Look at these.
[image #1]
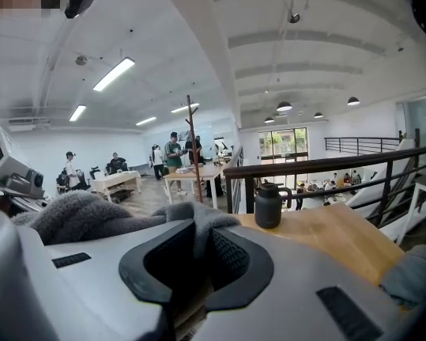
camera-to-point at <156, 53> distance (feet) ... 6
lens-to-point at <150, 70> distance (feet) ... 8
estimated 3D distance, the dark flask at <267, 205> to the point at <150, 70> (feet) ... 13
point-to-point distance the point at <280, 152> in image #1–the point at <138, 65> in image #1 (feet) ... 22
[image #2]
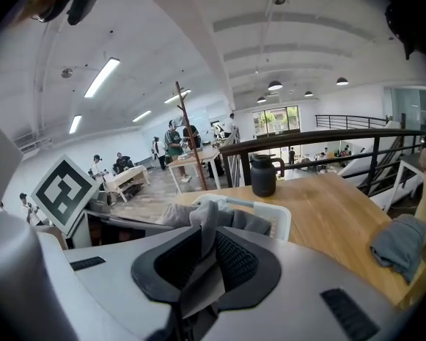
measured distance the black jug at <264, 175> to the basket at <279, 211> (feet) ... 1
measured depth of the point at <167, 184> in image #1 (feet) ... 7
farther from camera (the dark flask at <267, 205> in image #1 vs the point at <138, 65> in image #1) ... point at <138, 65> in image #1
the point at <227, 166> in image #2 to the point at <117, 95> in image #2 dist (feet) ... 15
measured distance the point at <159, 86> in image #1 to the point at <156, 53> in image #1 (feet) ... 5
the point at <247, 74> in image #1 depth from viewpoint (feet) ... 10
